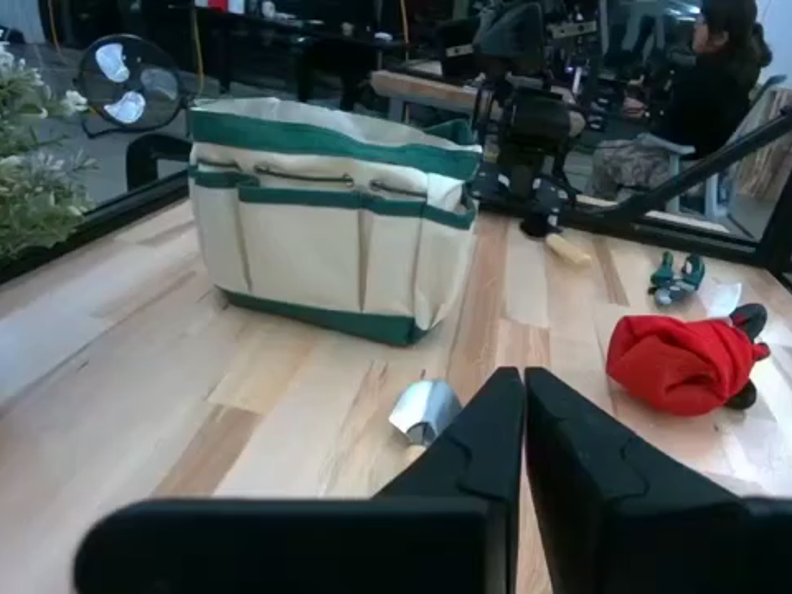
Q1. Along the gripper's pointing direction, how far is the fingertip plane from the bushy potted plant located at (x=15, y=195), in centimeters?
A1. 13.7

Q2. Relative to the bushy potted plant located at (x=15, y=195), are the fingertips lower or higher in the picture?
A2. lower

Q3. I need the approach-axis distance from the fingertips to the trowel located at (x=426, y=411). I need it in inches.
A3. 7.5

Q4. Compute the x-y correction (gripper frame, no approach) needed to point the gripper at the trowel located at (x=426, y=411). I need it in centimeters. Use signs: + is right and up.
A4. (-4.1, -12.1)

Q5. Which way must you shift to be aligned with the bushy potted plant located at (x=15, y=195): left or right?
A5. left

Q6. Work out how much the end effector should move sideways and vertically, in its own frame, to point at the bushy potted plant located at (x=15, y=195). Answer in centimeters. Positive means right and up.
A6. (-21.3, 2.0)

